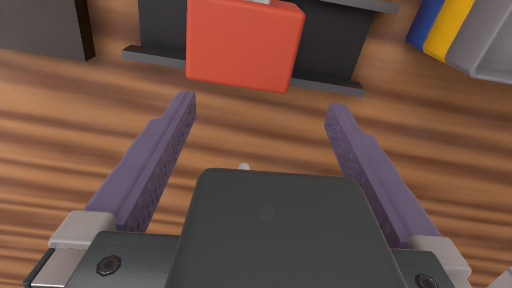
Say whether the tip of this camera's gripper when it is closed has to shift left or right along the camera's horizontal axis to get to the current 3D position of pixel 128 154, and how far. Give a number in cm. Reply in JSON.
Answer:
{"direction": "left", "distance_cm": 5.3}

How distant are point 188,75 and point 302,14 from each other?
92 millimetres

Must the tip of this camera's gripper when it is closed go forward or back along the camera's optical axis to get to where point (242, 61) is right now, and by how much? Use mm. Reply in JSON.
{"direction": "forward", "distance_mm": 29}

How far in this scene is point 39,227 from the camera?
1.425 ft

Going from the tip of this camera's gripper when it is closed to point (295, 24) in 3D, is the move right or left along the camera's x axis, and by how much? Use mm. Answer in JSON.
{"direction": "right", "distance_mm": 23}

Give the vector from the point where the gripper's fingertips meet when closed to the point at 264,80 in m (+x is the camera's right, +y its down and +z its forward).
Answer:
(0.003, -0.027, 0.037)

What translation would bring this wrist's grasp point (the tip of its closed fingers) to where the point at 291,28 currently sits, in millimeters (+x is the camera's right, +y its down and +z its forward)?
(21, -57, 16)

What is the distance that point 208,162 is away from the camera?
35.9 centimetres

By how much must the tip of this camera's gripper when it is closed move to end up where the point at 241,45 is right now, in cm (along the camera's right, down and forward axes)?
(-1.4, -4.8, 2.2)

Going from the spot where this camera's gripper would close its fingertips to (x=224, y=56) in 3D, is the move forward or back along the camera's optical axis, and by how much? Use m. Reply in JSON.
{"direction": "forward", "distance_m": 0.027}

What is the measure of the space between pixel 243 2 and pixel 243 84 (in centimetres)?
5.6

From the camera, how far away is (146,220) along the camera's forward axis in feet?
0.306

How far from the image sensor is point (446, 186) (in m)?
0.379

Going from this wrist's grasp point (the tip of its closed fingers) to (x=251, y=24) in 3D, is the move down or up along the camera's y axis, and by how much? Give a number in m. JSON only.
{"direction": "up", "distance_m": 0.060}

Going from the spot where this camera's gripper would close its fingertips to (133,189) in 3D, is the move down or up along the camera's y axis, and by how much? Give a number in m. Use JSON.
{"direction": "down", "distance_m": 0.037}

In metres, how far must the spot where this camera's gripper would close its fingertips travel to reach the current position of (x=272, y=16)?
0.065

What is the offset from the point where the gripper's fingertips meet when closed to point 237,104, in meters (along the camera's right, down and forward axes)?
(-0.025, -0.024, 0.144)

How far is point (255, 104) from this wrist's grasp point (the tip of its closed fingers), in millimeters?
146

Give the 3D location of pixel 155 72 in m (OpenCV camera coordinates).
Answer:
(-0.109, -0.078, 0.291)

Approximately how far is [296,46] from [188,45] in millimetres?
77
